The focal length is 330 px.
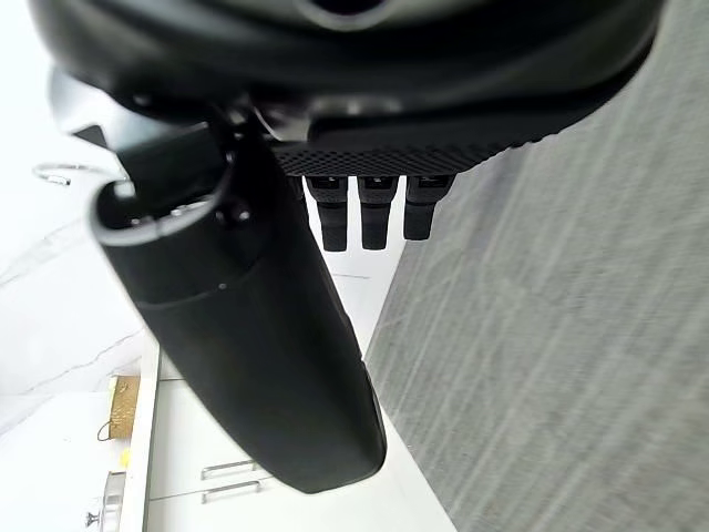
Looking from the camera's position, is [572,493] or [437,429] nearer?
[572,493]

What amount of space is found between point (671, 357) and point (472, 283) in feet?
1.398

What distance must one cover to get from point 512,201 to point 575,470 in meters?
0.571

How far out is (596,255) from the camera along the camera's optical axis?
2.057 ft

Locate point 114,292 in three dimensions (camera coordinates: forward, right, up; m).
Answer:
(1.259, -0.912, -0.083)

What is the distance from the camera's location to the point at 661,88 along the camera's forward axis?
551mm

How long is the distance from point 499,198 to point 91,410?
165.6 centimetres

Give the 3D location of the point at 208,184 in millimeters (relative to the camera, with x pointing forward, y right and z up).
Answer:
(50, -22, 13)

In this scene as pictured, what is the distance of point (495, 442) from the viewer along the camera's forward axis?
78.6 centimetres

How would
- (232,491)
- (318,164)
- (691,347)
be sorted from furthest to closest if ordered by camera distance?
(232,491), (691,347), (318,164)

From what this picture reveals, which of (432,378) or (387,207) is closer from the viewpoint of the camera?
(387,207)

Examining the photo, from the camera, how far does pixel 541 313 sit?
2.345ft

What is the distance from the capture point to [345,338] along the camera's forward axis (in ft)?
0.228

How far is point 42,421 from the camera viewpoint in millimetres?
1234

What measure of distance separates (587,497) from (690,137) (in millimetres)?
638

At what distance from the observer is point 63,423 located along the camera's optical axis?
4.086ft

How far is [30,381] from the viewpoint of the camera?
4.161 ft

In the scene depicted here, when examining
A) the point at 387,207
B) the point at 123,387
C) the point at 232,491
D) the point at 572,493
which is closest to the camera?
the point at 387,207

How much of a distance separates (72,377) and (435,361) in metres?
1.408

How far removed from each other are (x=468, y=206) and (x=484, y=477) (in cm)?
68.2

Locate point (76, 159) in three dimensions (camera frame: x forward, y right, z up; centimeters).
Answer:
(107.1, -90.0, 35.4)

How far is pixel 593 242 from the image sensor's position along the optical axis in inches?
25.00

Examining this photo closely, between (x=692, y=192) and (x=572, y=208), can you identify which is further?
(x=572, y=208)
